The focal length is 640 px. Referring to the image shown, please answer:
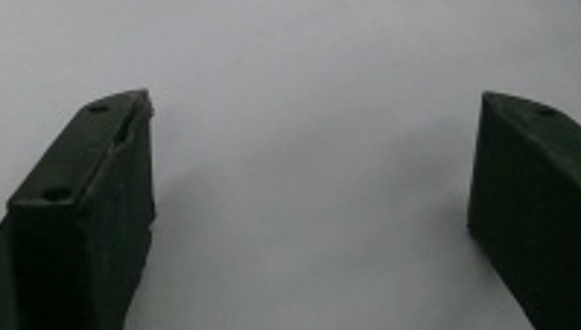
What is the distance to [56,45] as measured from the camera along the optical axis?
4.99 inches

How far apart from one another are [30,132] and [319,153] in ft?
0.181

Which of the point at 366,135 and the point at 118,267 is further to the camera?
the point at 366,135

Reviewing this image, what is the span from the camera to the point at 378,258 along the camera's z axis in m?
0.110

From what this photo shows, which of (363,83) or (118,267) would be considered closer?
(118,267)

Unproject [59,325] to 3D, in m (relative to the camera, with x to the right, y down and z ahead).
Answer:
(-0.026, 0.018, 0.070)

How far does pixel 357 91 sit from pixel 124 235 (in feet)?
0.196

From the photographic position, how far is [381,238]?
0.368 feet

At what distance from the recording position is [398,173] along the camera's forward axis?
0.385 ft

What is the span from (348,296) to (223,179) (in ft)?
0.098

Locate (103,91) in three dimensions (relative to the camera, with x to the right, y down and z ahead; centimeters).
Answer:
(-3.7, -1.4, 12.2)

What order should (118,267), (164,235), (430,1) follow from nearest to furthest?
1. (118,267)
2. (164,235)
3. (430,1)

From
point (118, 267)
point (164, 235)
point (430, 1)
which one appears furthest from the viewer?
point (430, 1)

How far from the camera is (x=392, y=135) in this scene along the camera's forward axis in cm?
12.1

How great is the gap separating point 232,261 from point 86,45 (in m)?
0.055

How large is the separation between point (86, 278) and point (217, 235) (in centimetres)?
4.3

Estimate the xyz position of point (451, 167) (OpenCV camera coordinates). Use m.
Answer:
(0.029, 0.000, 0.118)

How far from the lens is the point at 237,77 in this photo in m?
0.125

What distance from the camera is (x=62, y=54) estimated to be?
0.126 meters

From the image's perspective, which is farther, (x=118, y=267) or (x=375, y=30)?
(x=375, y=30)

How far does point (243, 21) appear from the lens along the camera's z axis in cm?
13.1

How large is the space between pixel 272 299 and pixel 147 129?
0.035 m

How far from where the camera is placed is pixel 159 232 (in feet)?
0.364
